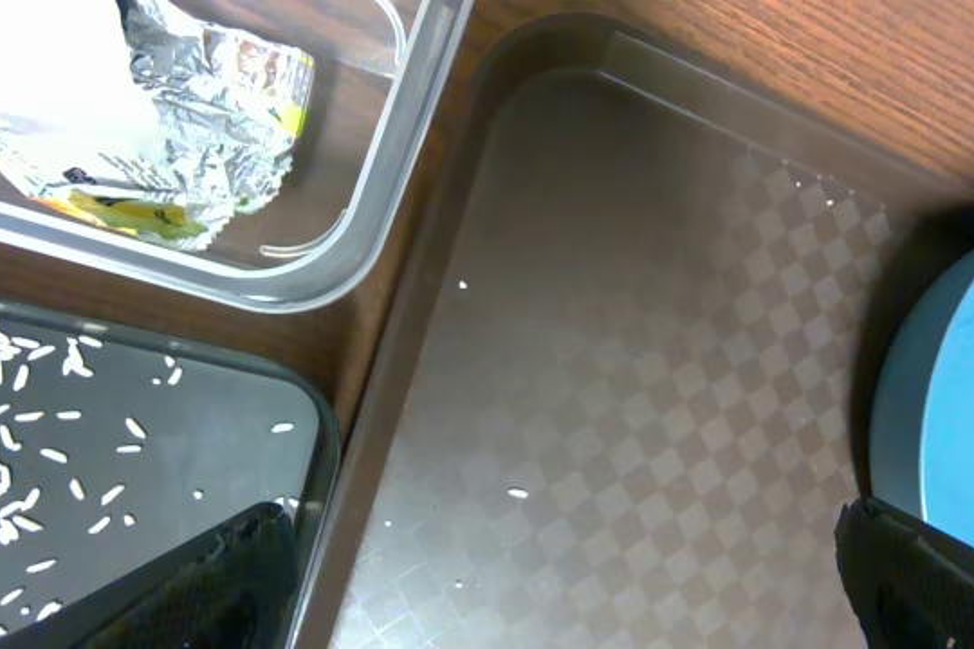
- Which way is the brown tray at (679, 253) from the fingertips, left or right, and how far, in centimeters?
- Looks like 4.7 centimeters to the right.
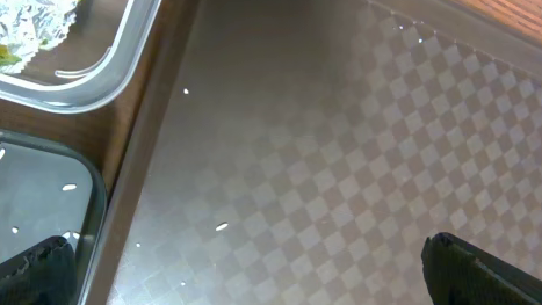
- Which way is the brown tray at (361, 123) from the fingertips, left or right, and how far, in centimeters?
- Looks like 7.3 centimeters to the right.
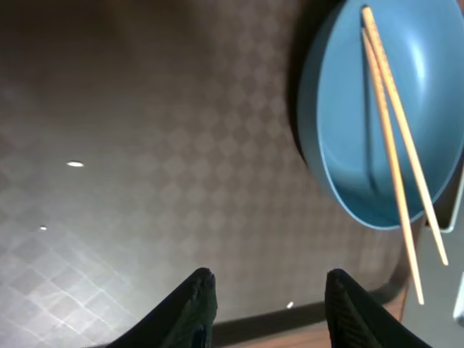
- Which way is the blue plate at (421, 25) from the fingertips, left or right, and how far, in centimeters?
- Looks like 13.7 centimeters to the right.
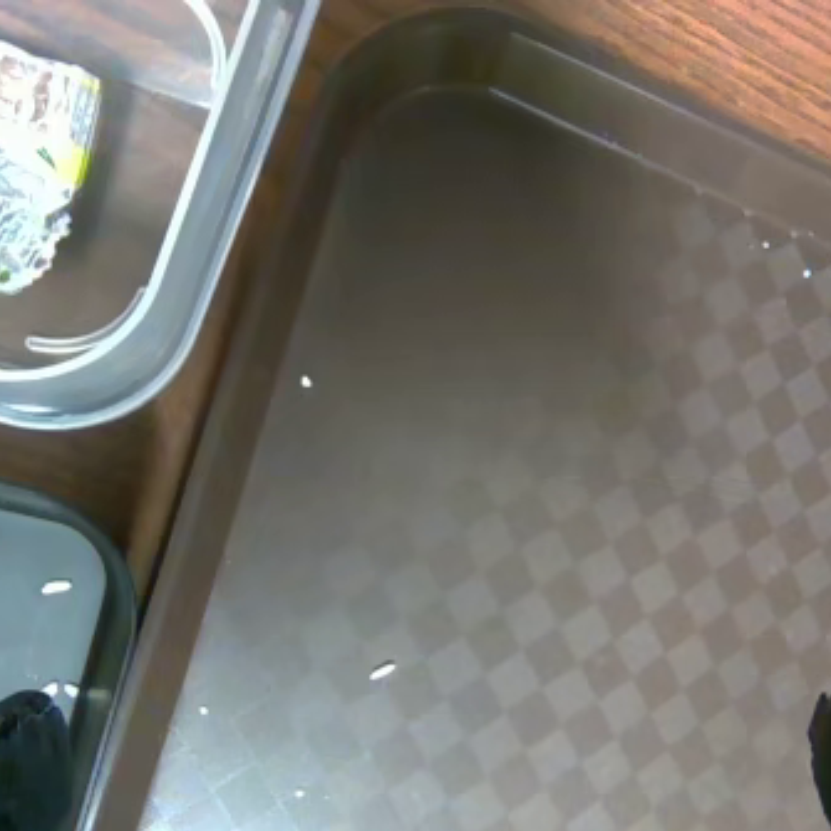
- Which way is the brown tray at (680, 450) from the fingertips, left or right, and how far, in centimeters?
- Looks like 7.3 centimeters to the right.
